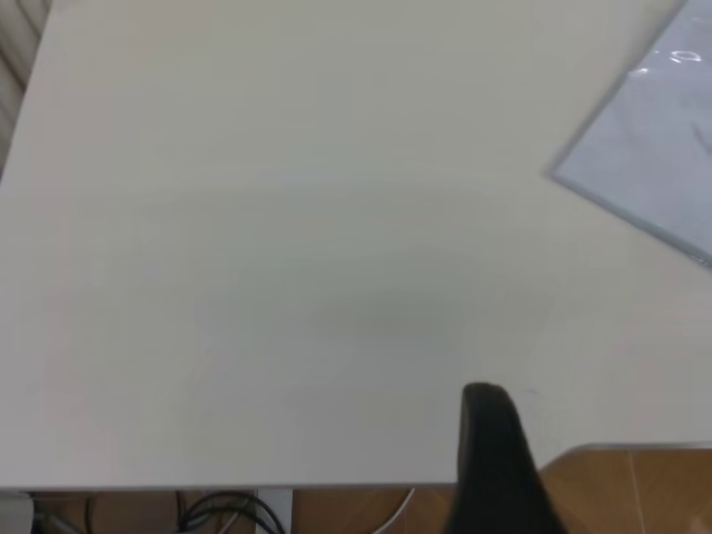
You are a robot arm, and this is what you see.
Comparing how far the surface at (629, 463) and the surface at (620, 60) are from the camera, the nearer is the surface at (620, 60).
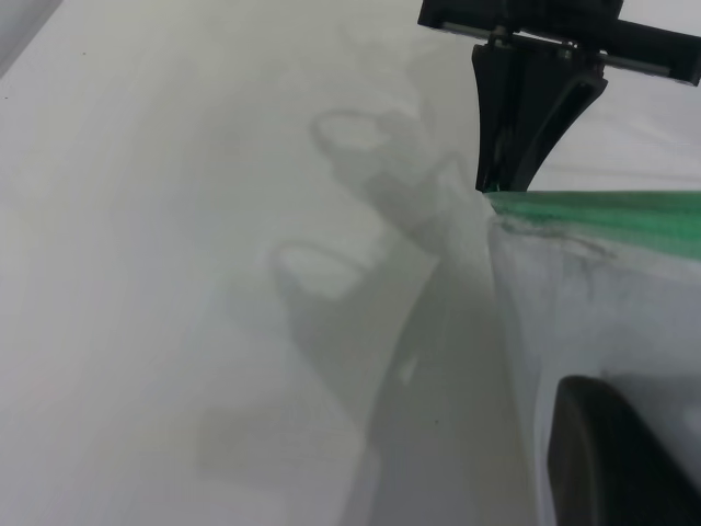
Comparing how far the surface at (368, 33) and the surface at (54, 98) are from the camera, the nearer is the surface at (54, 98).
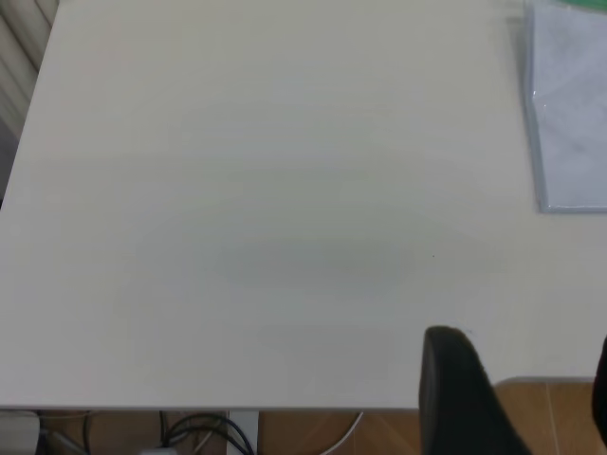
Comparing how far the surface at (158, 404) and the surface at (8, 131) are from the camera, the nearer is the surface at (158, 404).
